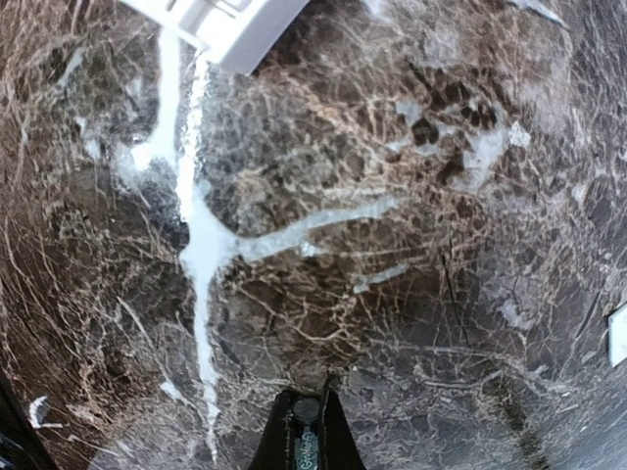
Give me the range from the camera to point (417,425). [cm] Just the number.
9.8
what depth is point (515,206) at
[cm] Just the number.
6.7
What distance is there between point (515,206) and point (475,163) in cm? Just the number.
1.5
How much is the distance from point (272,356) to point (417,425) in cm? Just the number.
5.8
depth from camera for point (272,356)
[cm] Just the number.
8.8
What's the camera depth reading for point (475,163) in cm? Just the number.
6.5
From this vantage point, how far off is point (512,354) in cm? Just the number.
8.4
